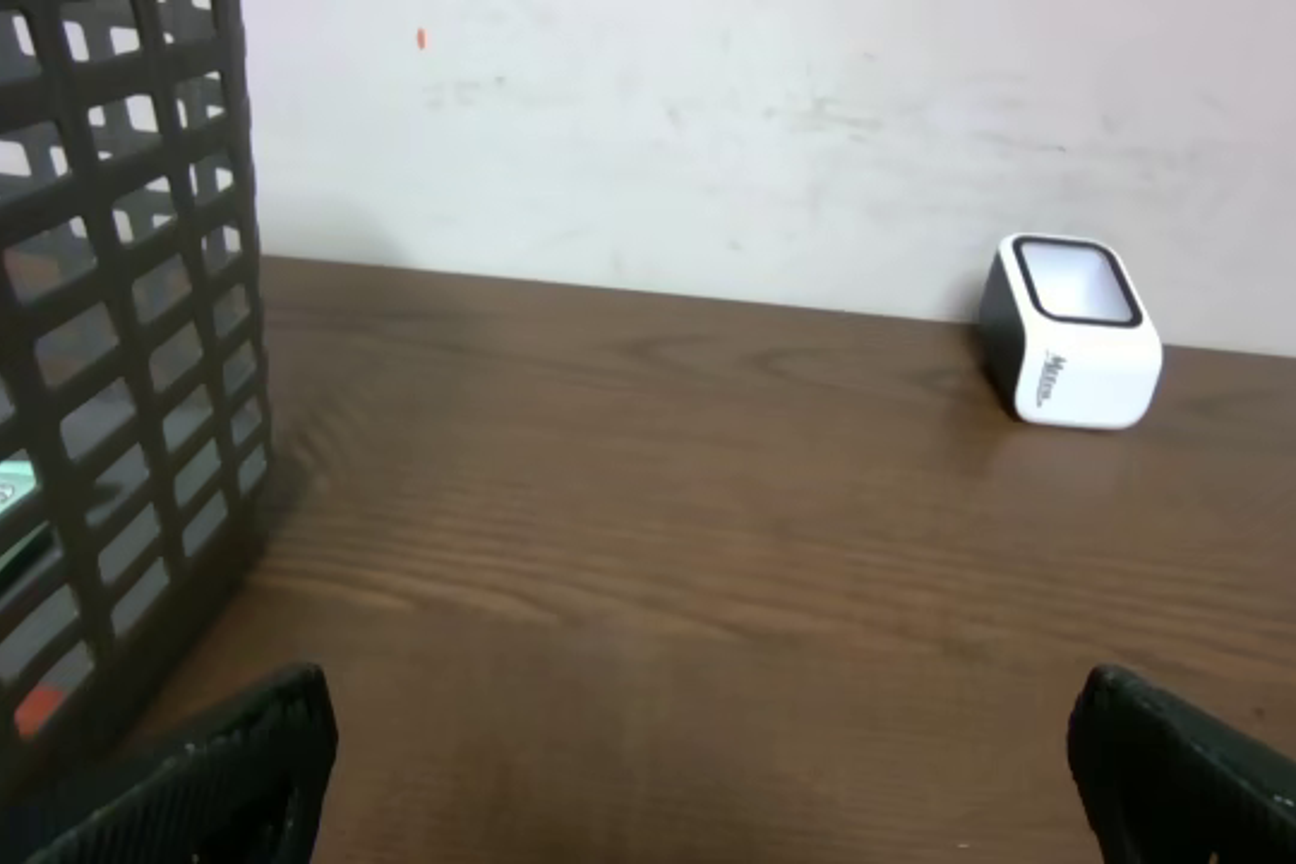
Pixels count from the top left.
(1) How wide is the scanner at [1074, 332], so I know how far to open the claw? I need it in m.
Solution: roughly 0.117 m
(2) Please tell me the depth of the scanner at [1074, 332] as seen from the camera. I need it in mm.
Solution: roughly 462 mm
